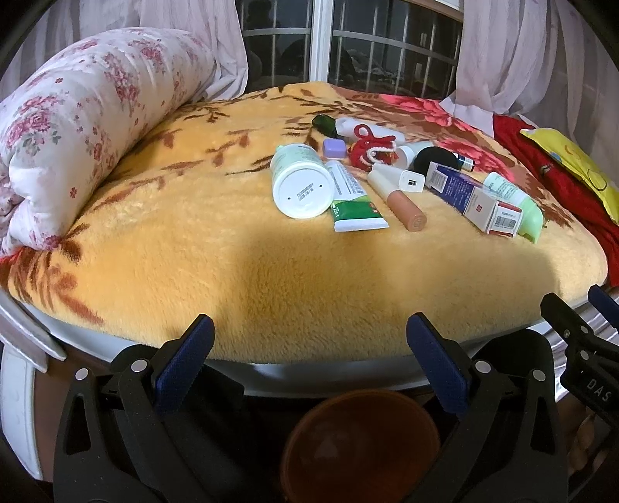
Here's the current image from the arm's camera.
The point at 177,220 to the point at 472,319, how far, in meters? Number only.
0.233
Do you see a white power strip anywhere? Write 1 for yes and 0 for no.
0
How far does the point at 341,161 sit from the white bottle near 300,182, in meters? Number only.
0.162
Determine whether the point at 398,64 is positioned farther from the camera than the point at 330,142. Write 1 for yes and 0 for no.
1
